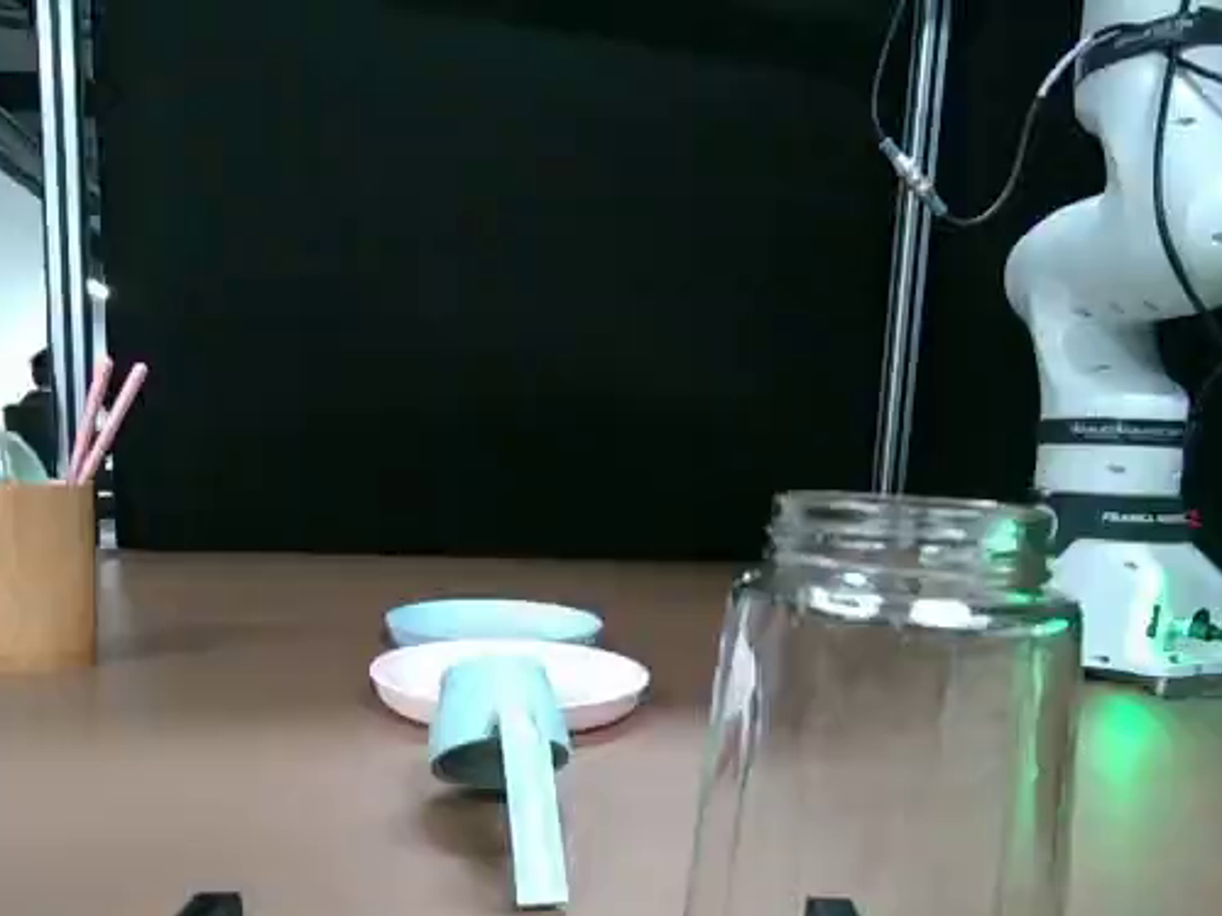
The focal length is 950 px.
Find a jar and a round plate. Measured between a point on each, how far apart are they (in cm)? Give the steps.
Jar: pixel (899, 655), depth: about 17.1 cm
Round plate: pixel (588, 704), depth: about 56.8 cm
Difference in the image plane: about 7.3 cm
Depth difference = 56.8 - 17.1 = 39.7 cm
Distance = sqrt(difference in the image plane^2 + depth difference^2) = sqrt(7.3^2 + 39.7^2) = 40.4 cm
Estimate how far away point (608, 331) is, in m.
1.340
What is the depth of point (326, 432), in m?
1.296
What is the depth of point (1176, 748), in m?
0.599
